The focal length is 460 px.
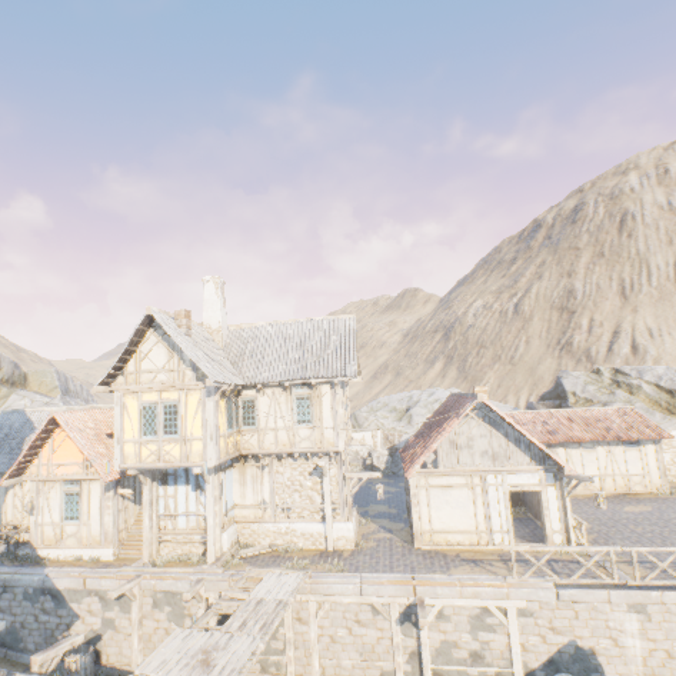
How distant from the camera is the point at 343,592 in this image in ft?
51.4

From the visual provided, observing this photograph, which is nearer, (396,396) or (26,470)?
(26,470)

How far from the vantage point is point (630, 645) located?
48.9 feet

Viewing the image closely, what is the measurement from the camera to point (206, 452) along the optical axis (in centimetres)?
1672

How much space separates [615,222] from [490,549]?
7565cm

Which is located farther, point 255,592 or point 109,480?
point 109,480

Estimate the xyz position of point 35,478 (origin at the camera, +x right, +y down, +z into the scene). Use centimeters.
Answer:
(-1346, 623, 1904)

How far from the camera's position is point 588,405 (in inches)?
1474

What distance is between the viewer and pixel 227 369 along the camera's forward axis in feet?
62.8

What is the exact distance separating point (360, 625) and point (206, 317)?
14.1 m

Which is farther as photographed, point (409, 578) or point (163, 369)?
point (163, 369)

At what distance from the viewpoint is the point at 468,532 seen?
62.3ft

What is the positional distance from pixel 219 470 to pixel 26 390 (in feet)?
120

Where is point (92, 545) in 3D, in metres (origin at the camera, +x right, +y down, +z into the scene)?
(-10.59, 8.90, 18.73)

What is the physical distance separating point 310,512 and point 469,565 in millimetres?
6465

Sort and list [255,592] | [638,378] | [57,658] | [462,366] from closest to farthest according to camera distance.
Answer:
1. [57,658]
2. [255,592]
3. [638,378]
4. [462,366]

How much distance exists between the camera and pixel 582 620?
15097mm

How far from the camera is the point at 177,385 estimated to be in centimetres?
1704

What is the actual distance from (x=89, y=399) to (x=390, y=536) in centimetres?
5261

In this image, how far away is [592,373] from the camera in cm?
4062

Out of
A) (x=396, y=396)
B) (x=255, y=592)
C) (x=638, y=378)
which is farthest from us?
(x=396, y=396)

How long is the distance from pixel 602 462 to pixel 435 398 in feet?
58.8

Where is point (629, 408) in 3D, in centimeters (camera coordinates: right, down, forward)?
(1773, 435, 3035)
